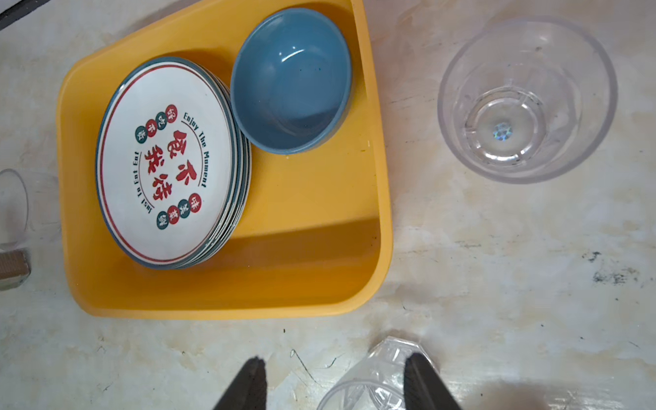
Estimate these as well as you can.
Guess how far the side cup seen at (x=528, y=99) is from the lens. Report lengths in centimeters.
24.6 cm
From the camera's point of view, is the spot at pixel (x=463, y=235) more than 40 cm away? Reply YES or NO.
NO
What's the distance to the spot at pixel (x=136, y=159) from the camera position in centimeters?
37.4 cm
